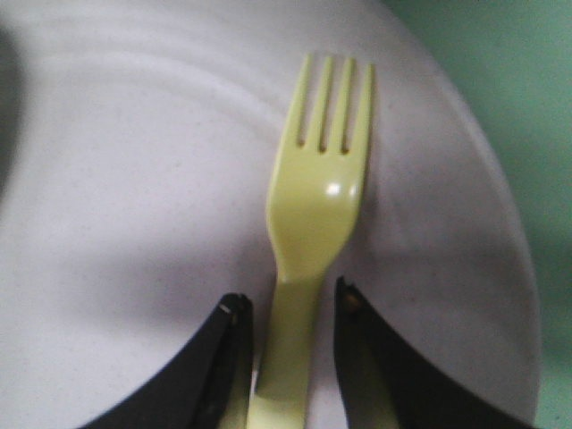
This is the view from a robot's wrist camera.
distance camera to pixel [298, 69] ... 0.122 m
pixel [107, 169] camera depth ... 0.128 m
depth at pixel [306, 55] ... 0.118 m
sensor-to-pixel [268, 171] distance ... 0.127 m
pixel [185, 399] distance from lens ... 0.068 m
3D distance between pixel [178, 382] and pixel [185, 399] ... 0.006 m
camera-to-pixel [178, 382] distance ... 0.074 m
